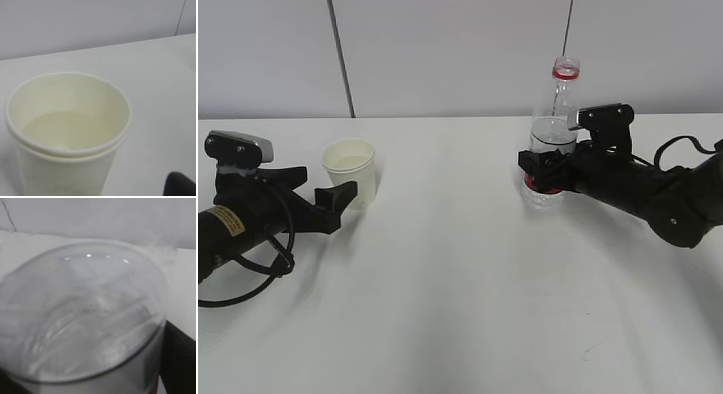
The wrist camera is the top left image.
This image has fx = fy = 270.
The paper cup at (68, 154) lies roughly 0.014 metres from the fingertips.
